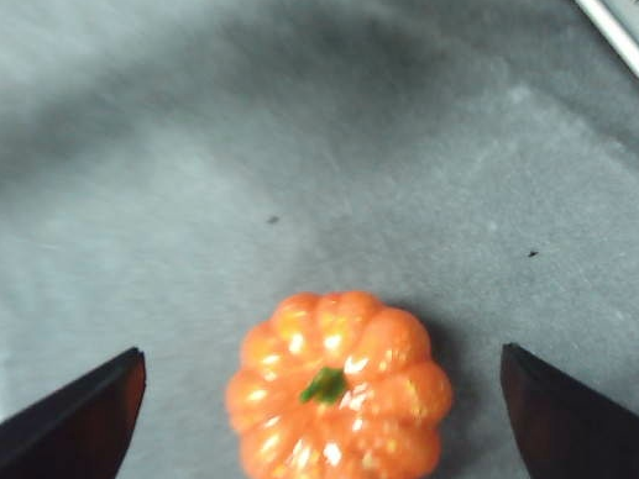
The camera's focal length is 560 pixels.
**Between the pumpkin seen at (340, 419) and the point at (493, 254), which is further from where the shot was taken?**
The point at (493, 254) is farther.

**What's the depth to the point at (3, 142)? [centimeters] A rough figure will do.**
31cm or so.

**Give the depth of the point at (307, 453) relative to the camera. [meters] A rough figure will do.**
0.19m from the camera.

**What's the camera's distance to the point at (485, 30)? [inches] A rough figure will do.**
Roughly 11in.

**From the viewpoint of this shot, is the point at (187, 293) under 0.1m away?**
no

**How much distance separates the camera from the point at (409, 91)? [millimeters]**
Around 284mm.

